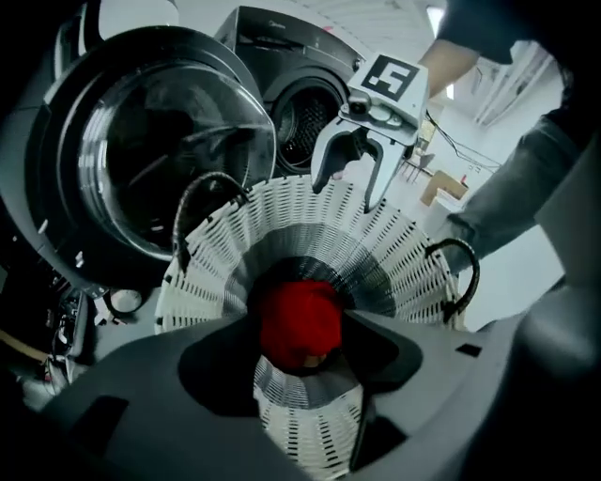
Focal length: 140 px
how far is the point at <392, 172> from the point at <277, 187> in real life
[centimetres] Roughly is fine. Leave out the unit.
20
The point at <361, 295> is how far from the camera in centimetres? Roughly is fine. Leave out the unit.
39
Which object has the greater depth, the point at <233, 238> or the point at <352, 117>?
point at <233, 238>
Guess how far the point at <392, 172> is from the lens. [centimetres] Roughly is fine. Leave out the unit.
14
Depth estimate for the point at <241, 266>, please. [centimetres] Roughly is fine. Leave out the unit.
29
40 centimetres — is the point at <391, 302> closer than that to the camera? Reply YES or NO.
YES
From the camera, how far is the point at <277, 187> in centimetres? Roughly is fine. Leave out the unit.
27
